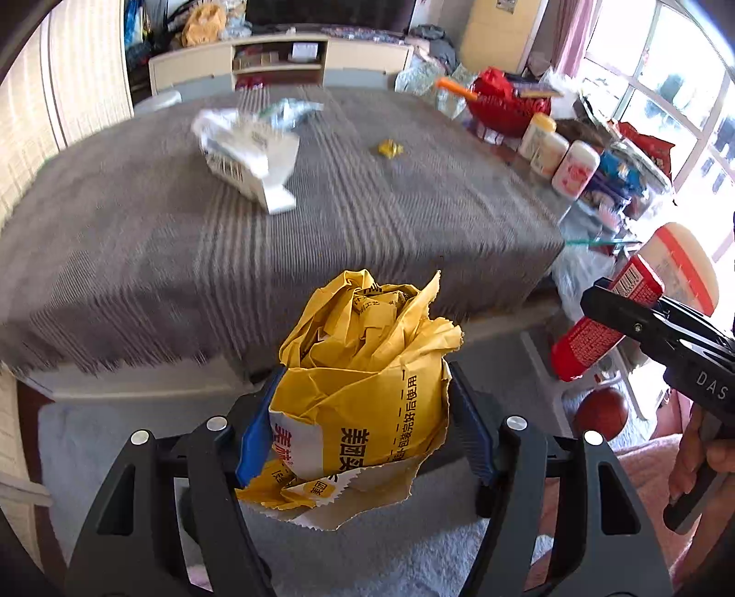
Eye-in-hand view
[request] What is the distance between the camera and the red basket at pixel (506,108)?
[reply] 43.4 cm or so.
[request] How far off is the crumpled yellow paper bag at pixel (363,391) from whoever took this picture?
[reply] That's 8.5 cm.
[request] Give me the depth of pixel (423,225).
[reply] 26.1 cm from the camera.
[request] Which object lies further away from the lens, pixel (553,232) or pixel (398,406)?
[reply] I'd go with pixel (553,232).
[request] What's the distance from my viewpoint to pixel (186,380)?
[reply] Pixel (186,380) sits about 42.9 cm away.
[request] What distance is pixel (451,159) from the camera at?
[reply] Maybe 36.4 cm.
